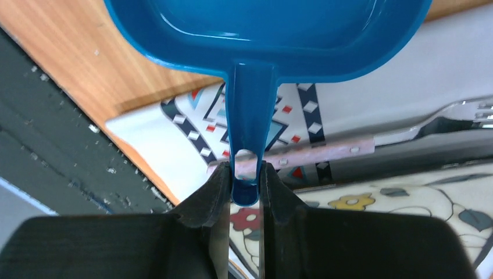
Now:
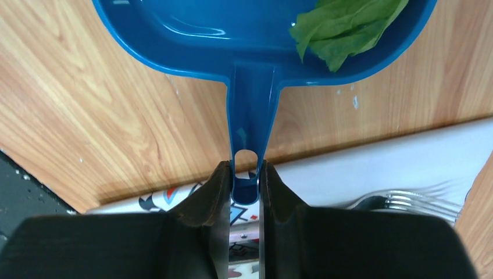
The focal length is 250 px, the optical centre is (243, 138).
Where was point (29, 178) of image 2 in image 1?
[46, 78]
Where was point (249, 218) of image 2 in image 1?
[290, 141]
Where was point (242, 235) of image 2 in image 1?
[280, 161]
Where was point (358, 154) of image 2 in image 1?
[446, 28]
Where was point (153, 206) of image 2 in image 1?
[177, 111]
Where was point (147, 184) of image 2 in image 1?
[171, 88]
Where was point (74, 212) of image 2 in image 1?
[95, 128]
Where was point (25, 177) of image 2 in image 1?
[43, 77]
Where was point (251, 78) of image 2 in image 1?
moved
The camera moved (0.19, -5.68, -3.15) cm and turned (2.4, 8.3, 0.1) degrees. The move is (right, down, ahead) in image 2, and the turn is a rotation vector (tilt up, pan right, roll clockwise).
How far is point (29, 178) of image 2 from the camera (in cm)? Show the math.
In image 1: (46, 78)
Lens distortion: small
With the camera's turn undone = (46, 78) rotated by (-2.4, -8.3, -0.1) degrees = (-18, 82)
Parallax in y = 82 - 178 = -96 px
Pixels from centre = 82 - 138 = -56 px
Depth = (focal length * move down - pixels from centre * move ahead) / parallax = (250 * (-5.68) - (-56) * (-3.15)) / (-96) = (-1420 - 176.4) / (-96) = -1596.4 / (-96) = 16.6 cm
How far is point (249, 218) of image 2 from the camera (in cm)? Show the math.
In image 1: (290, 141)
Lens distortion: small
With the camera's turn undone = (290, 141) rotated by (-2.4, -8.3, -0.1) degrees = (253, 151)
Parallax in y = 151 - 218 = -67 px
Pixels from centre = 151 - 138 = 13 px
Depth = (focal length * move down - pixels from centre * move ahead) / parallax = (250 * (-5.68) - 13 * (-3.15)) / (-67) = (-1420 - (-40.95)) / (-67) = -1379.05 / (-67) = 20.6 cm
